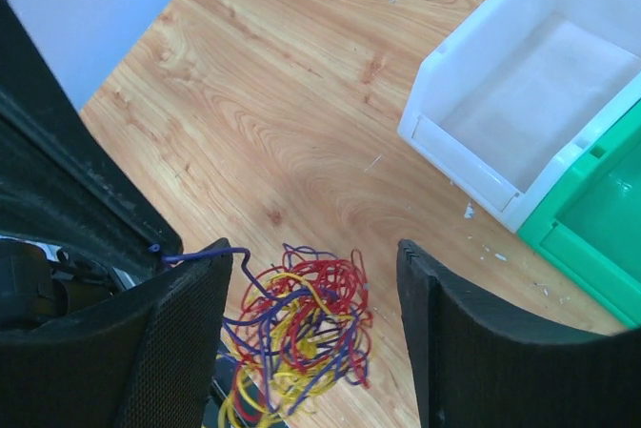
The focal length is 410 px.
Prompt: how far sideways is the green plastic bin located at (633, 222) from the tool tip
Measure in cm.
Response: It comes to 21.5 centimeters right.

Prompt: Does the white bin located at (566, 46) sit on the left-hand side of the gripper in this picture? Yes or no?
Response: no

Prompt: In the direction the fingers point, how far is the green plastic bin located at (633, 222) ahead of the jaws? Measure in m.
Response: Still 0.088 meters.

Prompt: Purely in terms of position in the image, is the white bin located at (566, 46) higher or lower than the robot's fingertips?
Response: In the image, the white bin located at (566, 46) appears higher than the robot's fingertips.

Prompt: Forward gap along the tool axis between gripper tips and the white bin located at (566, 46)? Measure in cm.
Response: 23.0 centimeters ahead.

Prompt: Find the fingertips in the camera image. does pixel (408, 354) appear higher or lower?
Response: In the camera image, pixel (408, 354) appears lower than the fingertips.

